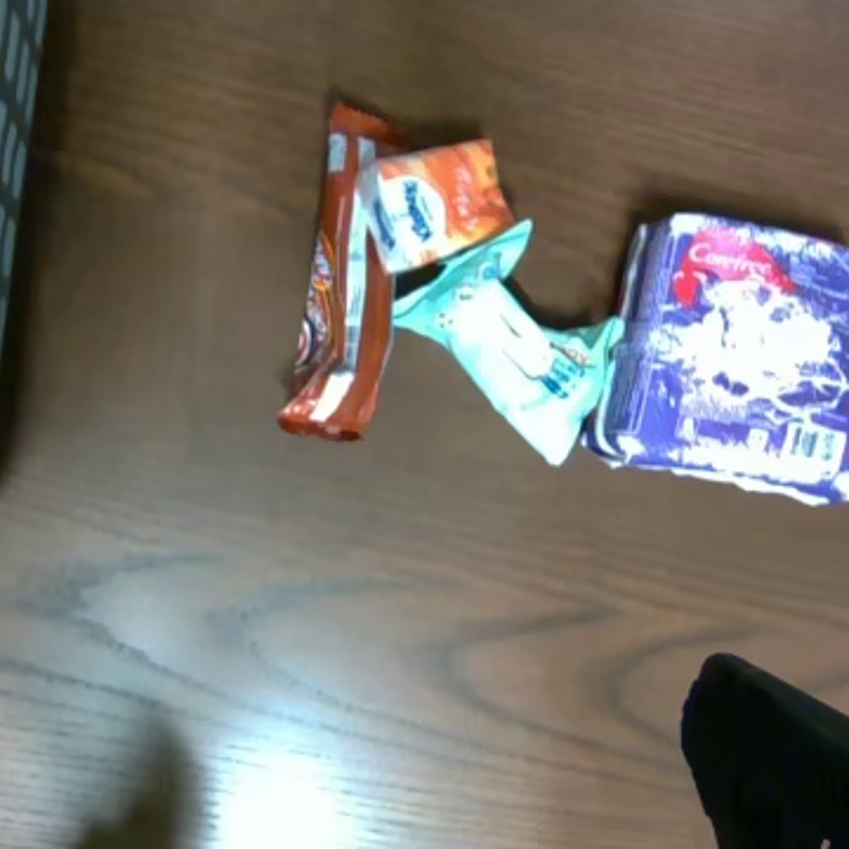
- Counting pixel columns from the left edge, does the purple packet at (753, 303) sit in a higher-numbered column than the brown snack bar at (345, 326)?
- yes
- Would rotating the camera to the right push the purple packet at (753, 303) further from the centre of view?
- no
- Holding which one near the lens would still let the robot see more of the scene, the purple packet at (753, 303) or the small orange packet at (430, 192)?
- the small orange packet
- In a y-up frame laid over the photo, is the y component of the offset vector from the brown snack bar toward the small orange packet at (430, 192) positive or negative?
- positive
